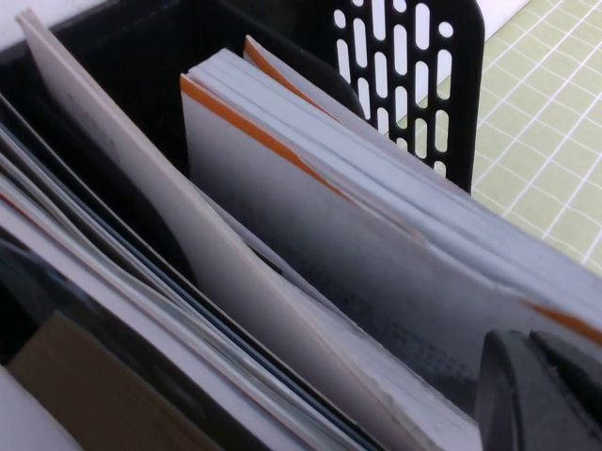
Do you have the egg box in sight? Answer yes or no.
No
